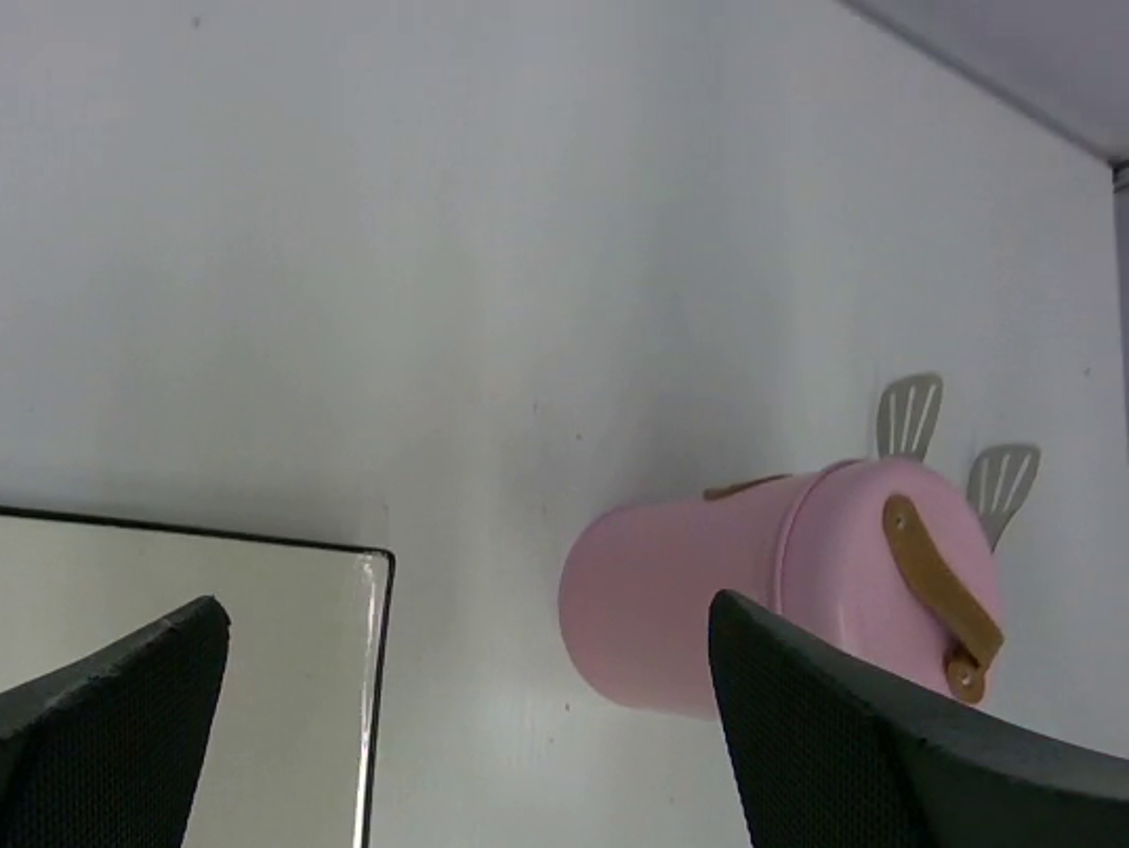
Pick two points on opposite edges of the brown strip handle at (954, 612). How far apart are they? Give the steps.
Physical span ≈ 7.5 cm
Edges: (904, 494), (985, 682)
Apparent span = sqrt((985 - 904)^2 + (682 - 494)^2) = 205 px
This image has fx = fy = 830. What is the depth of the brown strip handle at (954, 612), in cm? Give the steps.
Distance = focal length * physical span / apparent span = 830 * 7.5 / 205 = 30.4 cm
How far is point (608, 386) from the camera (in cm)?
44.3
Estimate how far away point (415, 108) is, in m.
0.41
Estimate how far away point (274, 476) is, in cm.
35.4
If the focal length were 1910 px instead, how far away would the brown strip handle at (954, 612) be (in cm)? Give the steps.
Distance = focal length * physical span / apparent span = 1910 * 7.5 / 205 = 69.9 cm
